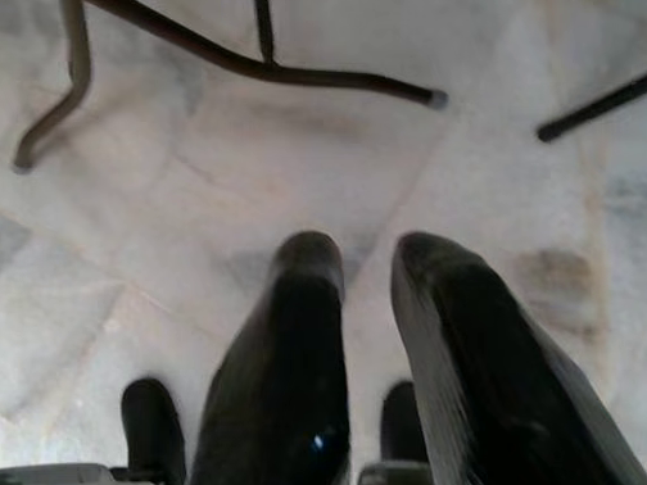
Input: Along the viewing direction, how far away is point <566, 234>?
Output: 65.6 cm
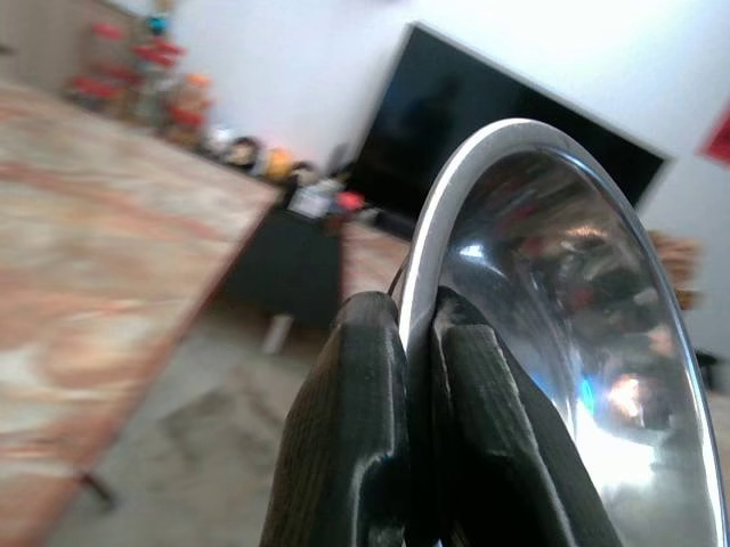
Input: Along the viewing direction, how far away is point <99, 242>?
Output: 44.1 cm
